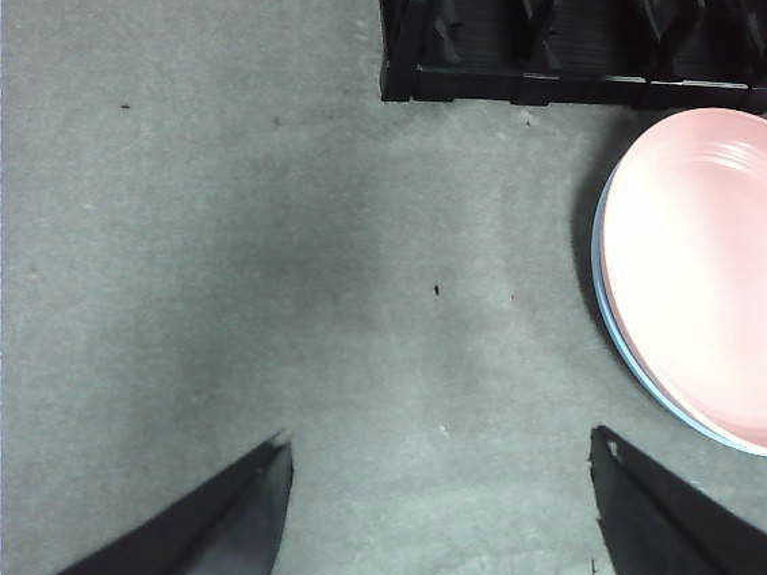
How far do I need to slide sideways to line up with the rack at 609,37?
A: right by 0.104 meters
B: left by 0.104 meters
A: right by 0.104 meters
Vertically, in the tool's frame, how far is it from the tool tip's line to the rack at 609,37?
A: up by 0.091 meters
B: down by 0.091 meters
A: up by 0.091 meters
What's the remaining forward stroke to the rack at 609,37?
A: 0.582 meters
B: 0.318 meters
B: 0.318 meters
